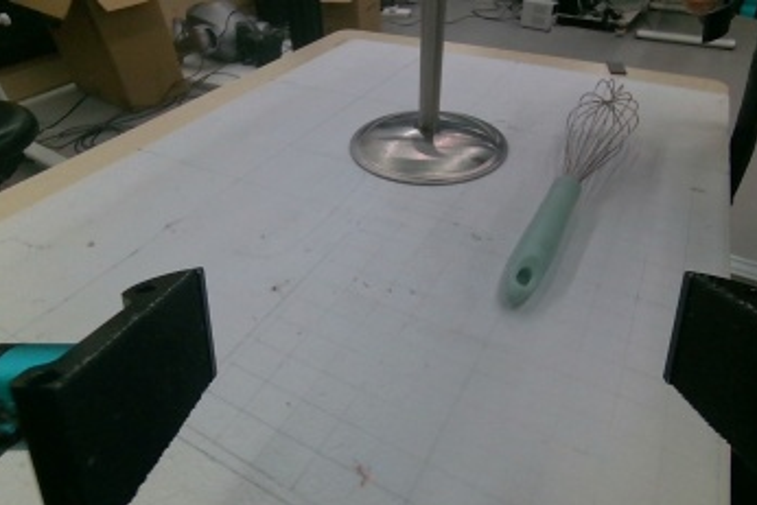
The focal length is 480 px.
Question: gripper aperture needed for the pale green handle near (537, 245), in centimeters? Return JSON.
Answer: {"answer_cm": 2.2}

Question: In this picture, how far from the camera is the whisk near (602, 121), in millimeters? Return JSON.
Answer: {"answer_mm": 497}

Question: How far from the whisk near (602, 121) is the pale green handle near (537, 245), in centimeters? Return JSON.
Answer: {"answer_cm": 27.0}

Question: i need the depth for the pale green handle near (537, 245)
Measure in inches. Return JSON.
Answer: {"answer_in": 12.0}

